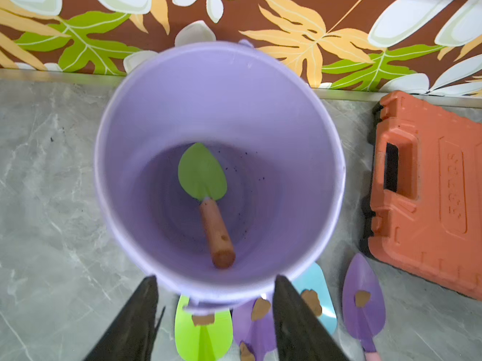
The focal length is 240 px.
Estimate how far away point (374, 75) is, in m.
0.462
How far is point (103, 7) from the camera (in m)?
0.322
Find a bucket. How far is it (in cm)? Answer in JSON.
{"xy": [206, 89], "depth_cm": 26.5}
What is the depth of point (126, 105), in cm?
20.6
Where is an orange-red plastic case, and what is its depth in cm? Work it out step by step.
Location: (440, 199)
Edges: (432, 282), (453, 112)
Size in the image = √((453 - 432)² + (282 - 112)²) = 171 px
True size ≈ 26.6 cm
Distance from the camera = focal length × true size / size in the image = 240 × 26.6 / 171 = 37.3 cm
